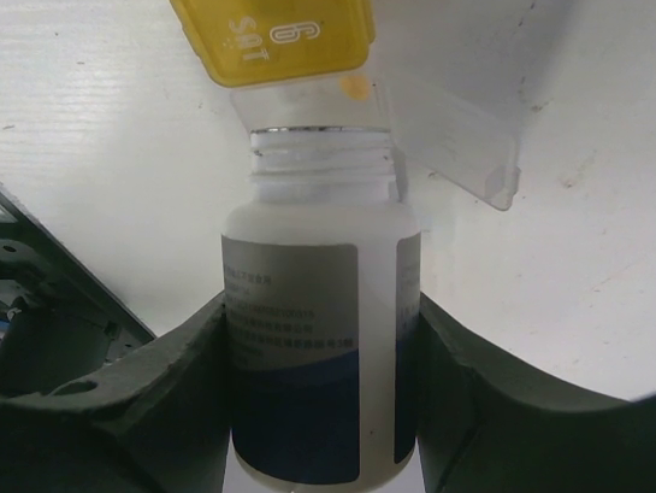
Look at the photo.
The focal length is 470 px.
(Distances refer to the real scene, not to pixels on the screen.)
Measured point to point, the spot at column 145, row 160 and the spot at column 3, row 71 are 5.2 cm apart.
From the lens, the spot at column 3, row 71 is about 14.9 cm away.
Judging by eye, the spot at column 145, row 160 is 18.2 cm from the camera.
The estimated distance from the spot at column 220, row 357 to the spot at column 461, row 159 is 10.7 cm.
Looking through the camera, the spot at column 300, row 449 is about 10.7 cm away.
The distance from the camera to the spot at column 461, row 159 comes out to 16.6 cm.
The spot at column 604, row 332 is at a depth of 27.8 cm.
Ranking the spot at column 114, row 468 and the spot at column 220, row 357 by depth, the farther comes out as the spot at column 220, row 357.
